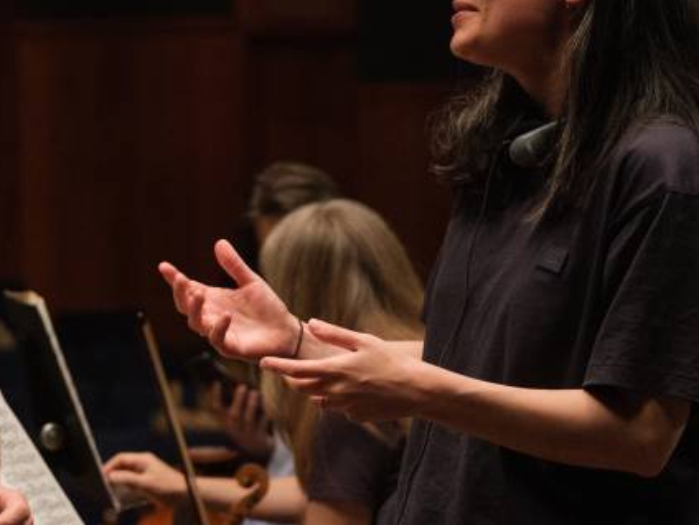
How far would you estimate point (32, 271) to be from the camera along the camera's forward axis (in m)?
11.3

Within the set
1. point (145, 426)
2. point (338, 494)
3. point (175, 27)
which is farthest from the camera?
point (175, 27)

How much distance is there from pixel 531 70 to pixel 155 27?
8743 millimetres

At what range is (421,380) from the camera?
187 centimetres

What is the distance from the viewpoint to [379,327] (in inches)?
132

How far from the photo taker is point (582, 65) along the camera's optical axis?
2.07 m

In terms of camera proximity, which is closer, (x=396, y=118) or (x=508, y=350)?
(x=508, y=350)

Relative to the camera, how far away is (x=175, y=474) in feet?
11.9

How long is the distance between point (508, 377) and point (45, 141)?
9486mm

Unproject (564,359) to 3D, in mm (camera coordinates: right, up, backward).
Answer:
(242, -108, -2030)

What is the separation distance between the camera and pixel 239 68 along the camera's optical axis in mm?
10416

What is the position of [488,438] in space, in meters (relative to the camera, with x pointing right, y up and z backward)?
(0.15, -0.19, -1.90)

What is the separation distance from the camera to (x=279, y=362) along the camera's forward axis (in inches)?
72.6

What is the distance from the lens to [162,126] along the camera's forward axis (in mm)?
10817

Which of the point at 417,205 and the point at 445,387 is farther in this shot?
the point at 417,205

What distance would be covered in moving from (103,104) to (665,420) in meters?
9.32

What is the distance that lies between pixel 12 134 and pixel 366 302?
888 centimetres

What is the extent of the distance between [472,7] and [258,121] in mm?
8405

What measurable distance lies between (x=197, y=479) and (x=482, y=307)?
1.82 m

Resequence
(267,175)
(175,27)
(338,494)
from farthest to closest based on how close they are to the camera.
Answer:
(175,27) → (267,175) → (338,494)

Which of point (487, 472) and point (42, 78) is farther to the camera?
point (42, 78)

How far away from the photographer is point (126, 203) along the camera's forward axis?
11005 millimetres

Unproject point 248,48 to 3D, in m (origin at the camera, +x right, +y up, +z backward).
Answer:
(-0.59, 1.25, -10.39)
